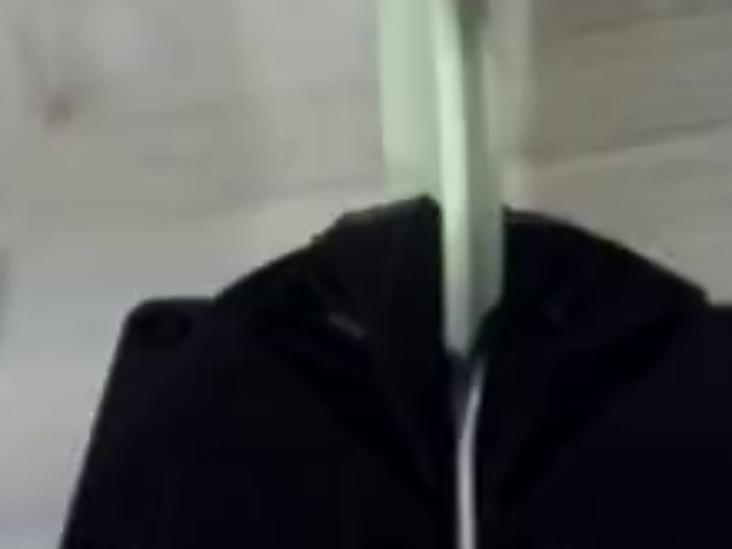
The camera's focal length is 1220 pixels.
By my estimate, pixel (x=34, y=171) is 502 millimetres from the camera.
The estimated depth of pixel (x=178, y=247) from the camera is 501 millimetres.
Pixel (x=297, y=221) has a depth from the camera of 493 millimetres.
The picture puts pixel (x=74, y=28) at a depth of 490 millimetres.
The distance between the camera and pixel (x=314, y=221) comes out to 492 millimetres.
